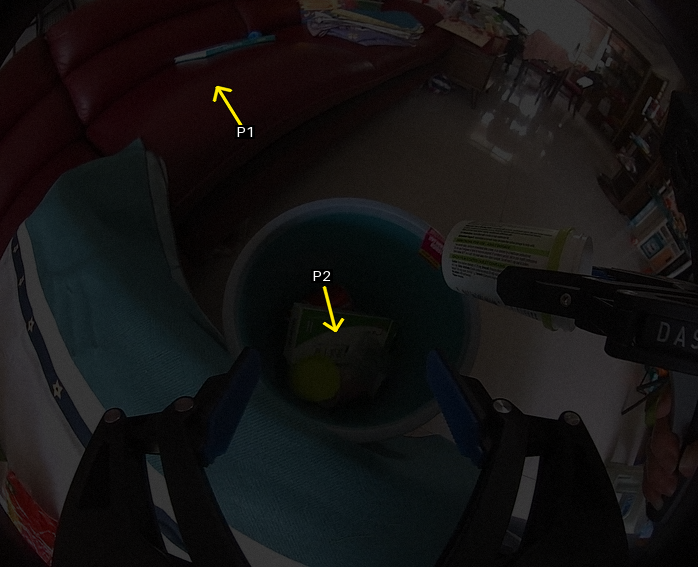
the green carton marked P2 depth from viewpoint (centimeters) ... 34
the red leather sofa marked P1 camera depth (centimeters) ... 41
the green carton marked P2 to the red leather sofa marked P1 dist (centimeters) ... 55
